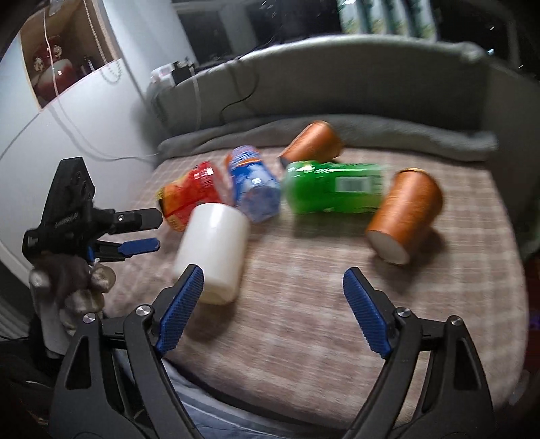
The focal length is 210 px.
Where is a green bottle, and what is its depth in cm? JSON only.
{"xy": [314, 186], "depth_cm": 21.6}
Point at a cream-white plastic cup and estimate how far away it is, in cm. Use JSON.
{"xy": [216, 235], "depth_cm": 19.4}
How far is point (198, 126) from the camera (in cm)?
48.7
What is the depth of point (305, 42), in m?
0.26
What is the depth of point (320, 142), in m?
0.27
